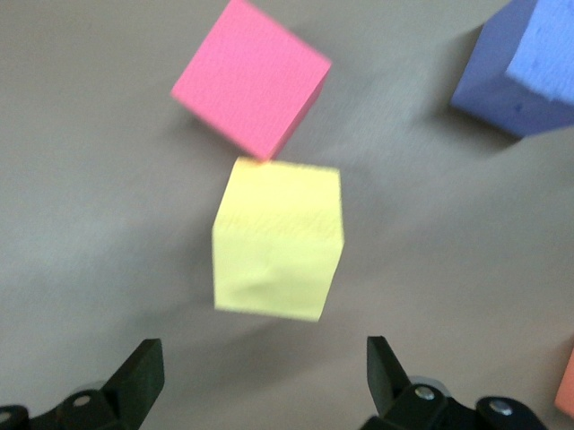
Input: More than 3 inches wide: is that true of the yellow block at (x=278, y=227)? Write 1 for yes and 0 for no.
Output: 0
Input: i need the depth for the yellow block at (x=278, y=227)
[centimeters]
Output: Roughly 16.1 centimeters from the viewpoint.
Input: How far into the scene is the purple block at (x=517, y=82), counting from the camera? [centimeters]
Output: Depth: 17.8 centimeters.
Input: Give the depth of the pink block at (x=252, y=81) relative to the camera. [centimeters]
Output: 17.7 centimeters from the camera.
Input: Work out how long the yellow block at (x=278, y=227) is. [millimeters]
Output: Looks like 87 millimeters.
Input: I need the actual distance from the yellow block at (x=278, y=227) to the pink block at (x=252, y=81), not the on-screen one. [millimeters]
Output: About 78 millimeters.
